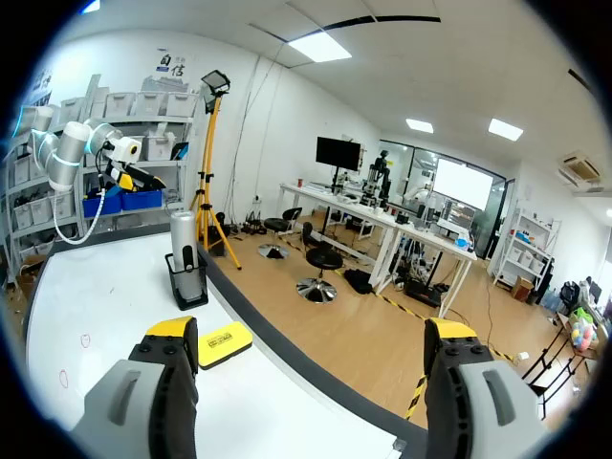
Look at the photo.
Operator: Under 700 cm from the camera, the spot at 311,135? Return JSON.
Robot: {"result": true}
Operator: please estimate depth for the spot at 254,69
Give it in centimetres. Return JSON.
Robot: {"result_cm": 207}
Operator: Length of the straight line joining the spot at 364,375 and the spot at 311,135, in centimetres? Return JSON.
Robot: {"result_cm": 359}
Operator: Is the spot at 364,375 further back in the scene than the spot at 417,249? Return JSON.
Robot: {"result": false}
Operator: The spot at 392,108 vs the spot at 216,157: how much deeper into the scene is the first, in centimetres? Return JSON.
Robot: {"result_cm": 107}
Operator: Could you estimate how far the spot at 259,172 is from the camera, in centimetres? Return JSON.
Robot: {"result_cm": 286}
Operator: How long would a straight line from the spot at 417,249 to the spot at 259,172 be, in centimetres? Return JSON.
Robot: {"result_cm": 257}
